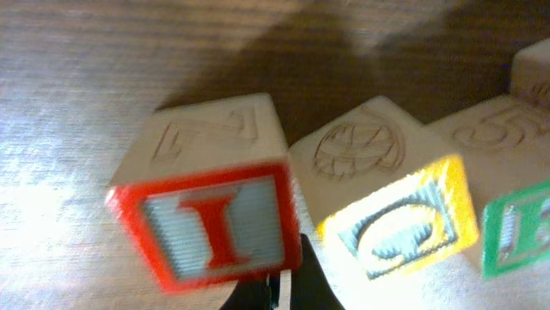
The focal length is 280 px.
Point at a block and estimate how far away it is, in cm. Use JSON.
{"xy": [201, 201], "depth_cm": 5.1}
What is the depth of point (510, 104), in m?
0.075
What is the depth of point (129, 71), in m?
0.064
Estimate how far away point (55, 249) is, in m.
0.088
